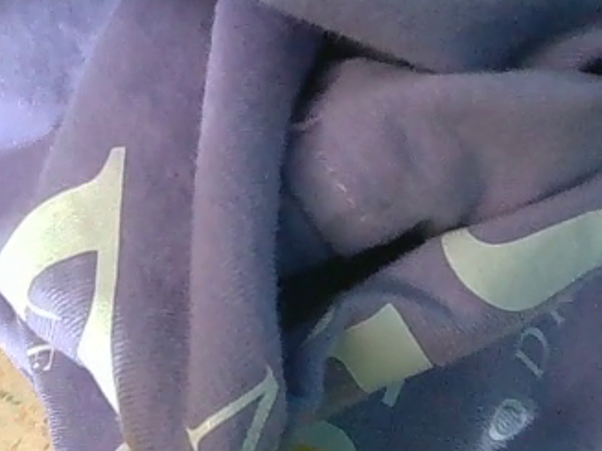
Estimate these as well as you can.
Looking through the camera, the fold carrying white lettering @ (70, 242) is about 9 cm away.
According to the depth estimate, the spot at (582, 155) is 8 cm from the camera.
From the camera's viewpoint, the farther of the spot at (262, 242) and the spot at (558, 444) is the spot at (558, 444).
